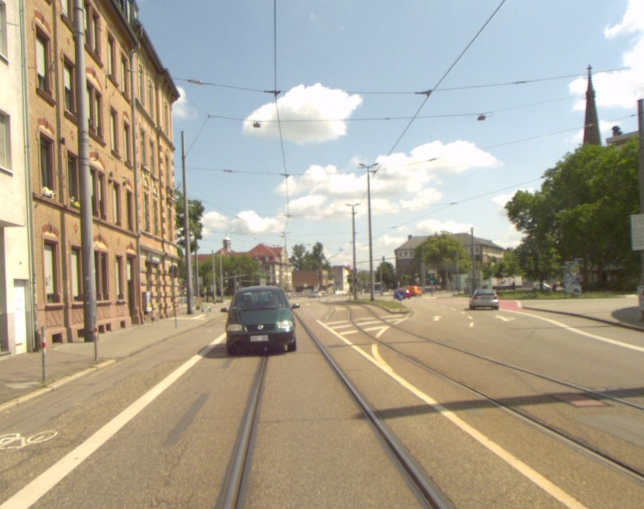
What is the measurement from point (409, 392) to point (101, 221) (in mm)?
17194

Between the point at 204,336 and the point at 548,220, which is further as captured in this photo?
the point at 548,220

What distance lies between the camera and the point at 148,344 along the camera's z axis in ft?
59.6

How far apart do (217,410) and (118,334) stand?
15823 mm

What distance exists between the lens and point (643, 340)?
1556 centimetres

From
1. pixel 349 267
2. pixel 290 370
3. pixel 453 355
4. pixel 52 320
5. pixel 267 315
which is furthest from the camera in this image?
pixel 349 267

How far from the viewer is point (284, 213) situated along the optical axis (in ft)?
94.3

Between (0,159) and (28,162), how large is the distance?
234 cm

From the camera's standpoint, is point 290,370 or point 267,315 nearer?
point 290,370

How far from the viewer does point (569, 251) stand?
73567 millimetres

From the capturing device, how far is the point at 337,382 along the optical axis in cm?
991

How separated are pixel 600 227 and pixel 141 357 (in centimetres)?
6286

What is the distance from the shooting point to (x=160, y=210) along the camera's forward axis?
1328 inches

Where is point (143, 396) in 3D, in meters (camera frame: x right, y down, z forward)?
(-3.09, 2.44, 9.24)

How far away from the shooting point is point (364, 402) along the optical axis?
8019 millimetres

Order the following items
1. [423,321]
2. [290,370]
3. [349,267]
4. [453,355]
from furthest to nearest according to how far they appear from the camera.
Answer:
[349,267] > [423,321] > [453,355] > [290,370]

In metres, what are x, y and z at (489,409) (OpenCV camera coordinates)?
(2.12, 2.03, 7.29)

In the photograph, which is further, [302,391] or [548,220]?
[548,220]

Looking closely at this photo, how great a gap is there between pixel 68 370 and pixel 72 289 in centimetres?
673

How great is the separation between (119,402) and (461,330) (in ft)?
43.2

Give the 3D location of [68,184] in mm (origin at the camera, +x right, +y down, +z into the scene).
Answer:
(-8790, -2352, 18830)

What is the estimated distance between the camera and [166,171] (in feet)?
117

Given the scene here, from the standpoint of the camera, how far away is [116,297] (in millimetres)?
23668
